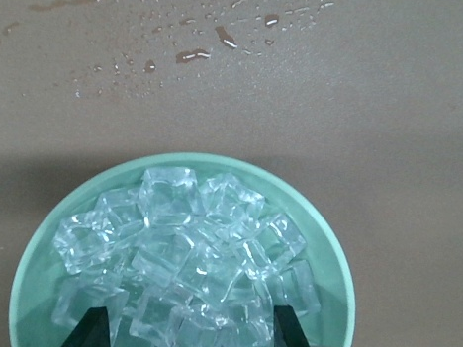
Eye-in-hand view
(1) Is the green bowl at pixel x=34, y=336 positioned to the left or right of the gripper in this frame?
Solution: Left
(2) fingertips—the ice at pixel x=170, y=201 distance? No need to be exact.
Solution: Approx. 5 centimeters
